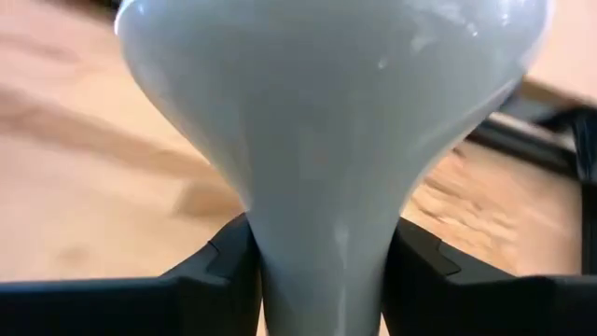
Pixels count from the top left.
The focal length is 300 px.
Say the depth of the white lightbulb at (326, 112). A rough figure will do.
Roughly 6 cm
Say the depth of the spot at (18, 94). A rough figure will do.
Roughly 25 cm
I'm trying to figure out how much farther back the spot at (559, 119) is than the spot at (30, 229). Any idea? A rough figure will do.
Roughly 8 cm
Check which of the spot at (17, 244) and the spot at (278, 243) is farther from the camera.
The spot at (17, 244)
